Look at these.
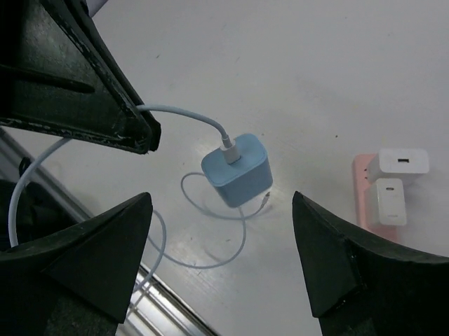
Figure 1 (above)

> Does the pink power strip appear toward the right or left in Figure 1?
right
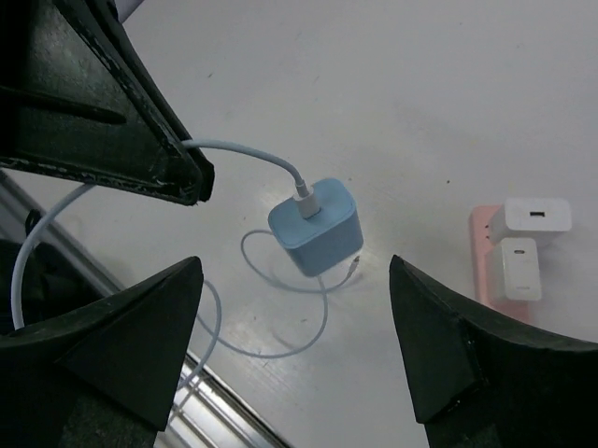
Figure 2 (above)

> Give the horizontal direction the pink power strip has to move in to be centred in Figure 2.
left
